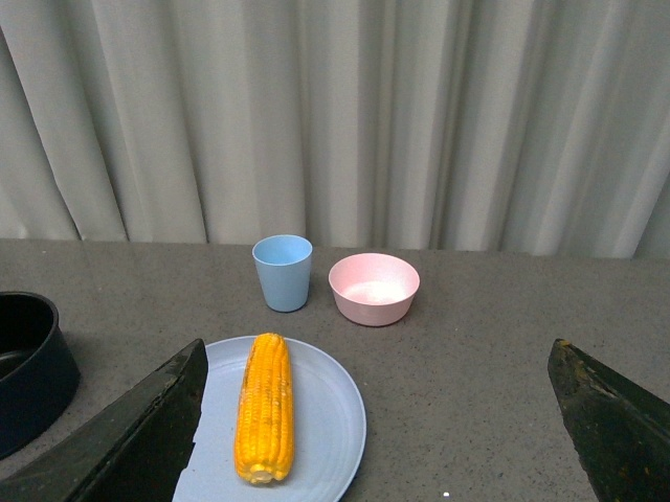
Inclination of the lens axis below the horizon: 30 deg
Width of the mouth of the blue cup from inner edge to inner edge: 7.7cm
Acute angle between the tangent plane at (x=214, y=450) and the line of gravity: 88 deg
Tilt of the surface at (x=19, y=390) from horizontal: 88 deg
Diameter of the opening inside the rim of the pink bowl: 11.5cm
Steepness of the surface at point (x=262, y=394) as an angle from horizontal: 3 deg
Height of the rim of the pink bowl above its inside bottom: 4.1cm
